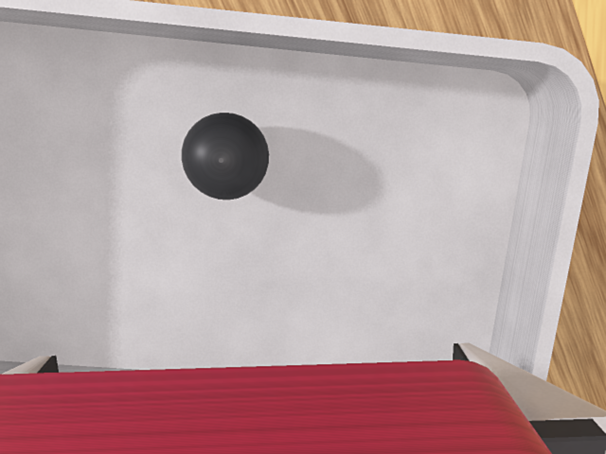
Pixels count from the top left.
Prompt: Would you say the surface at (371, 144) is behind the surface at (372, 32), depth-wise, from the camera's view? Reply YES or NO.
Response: YES.

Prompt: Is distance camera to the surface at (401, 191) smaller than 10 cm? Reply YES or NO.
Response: NO.

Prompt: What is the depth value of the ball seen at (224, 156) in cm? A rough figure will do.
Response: 21 cm.

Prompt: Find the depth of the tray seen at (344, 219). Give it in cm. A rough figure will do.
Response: 26 cm.

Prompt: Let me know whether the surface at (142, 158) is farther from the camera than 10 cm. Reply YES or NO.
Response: YES.

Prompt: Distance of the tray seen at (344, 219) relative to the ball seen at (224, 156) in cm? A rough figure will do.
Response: 7 cm.

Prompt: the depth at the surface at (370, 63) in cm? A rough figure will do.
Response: 24 cm.

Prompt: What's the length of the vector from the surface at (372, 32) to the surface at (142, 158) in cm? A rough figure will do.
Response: 12 cm.

